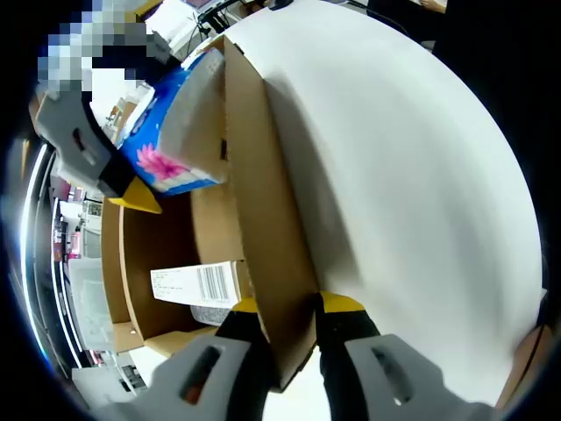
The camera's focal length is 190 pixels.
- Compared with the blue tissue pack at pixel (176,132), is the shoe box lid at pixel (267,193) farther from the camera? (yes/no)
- yes
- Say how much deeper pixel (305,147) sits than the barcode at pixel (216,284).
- ~6.5 cm
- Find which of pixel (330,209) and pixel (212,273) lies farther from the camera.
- pixel (330,209)
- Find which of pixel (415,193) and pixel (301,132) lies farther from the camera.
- pixel (301,132)
